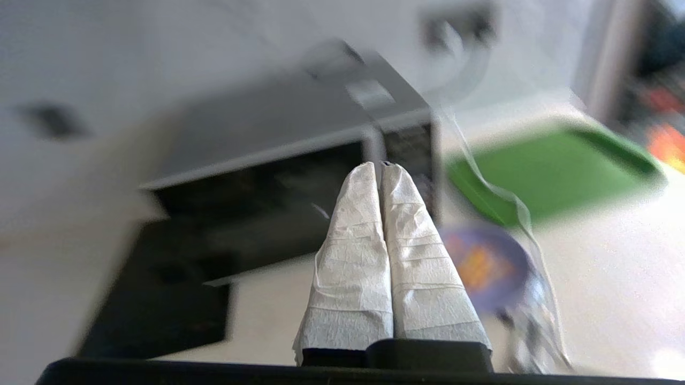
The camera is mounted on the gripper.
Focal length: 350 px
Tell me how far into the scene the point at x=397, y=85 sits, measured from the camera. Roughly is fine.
Roughly 60 centimetres.
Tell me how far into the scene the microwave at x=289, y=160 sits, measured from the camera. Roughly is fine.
Roughly 55 centimetres.
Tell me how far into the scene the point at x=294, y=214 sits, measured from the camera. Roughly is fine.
Roughly 62 centimetres.
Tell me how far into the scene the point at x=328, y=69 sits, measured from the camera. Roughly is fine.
Roughly 72 centimetres.
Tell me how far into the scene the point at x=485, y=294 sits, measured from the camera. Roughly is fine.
Roughly 59 centimetres.
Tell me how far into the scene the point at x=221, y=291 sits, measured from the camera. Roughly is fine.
Roughly 69 centimetres.
